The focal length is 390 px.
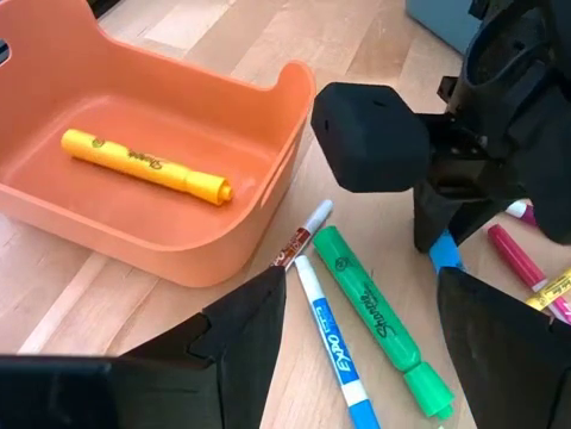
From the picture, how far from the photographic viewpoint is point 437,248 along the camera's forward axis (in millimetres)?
242

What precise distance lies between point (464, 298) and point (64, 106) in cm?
31.7

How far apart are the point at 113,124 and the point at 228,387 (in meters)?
0.286

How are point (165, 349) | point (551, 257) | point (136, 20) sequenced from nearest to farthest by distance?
point (165, 349) < point (551, 257) < point (136, 20)

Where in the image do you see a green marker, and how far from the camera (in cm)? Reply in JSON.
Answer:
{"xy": [370, 315], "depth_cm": 21.5}

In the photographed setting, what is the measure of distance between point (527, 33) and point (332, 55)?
244 mm

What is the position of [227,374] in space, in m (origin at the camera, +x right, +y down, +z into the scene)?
(-0.009, 0.026, 0.063)

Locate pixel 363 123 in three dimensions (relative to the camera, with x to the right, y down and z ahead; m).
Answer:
(0.033, -0.038, 0.160)

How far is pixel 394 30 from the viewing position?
398 millimetres

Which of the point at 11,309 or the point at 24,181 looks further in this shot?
the point at 24,181

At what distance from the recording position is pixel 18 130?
28.0 cm

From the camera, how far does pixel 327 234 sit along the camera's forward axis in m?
0.242

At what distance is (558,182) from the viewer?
13.3cm

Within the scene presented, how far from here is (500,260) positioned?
0.826 ft

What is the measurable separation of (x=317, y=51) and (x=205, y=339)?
0.355 meters

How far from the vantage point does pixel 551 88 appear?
0.137 m

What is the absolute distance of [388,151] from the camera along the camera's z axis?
0.514ft

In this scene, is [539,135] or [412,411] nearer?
[539,135]
